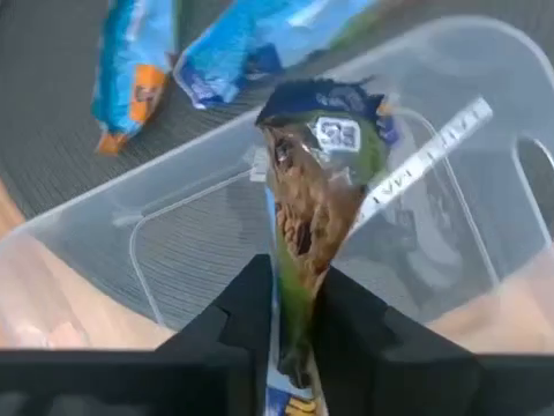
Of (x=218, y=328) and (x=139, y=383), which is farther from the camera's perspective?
(x=218, y=328)

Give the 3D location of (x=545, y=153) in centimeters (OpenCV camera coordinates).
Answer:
(12.4, -2.5, 17.8)

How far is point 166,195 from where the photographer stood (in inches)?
8.30

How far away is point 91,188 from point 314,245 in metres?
0.19

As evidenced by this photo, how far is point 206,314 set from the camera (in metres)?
0.07

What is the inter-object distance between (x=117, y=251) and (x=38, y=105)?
102 mm

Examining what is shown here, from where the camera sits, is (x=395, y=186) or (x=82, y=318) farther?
(x=82, y=318)

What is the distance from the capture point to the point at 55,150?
8.67 inches

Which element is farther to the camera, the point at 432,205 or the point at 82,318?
the point at 82,318

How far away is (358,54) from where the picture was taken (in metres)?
0.19

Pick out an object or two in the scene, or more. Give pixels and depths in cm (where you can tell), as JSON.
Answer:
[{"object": "clear tub", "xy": [372, 231]}, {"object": "granola bar", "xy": [314, 198], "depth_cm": 7.7}]

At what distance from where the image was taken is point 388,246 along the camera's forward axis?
0.636 feet

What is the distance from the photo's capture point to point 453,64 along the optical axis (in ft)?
0.59

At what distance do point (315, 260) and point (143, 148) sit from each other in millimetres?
162

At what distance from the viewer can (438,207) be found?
7.39 inches

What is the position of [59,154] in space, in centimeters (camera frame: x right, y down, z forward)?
(-13.3, -3.3, 22.0)

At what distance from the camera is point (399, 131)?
18.5cm

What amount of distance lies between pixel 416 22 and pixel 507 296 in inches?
5.52
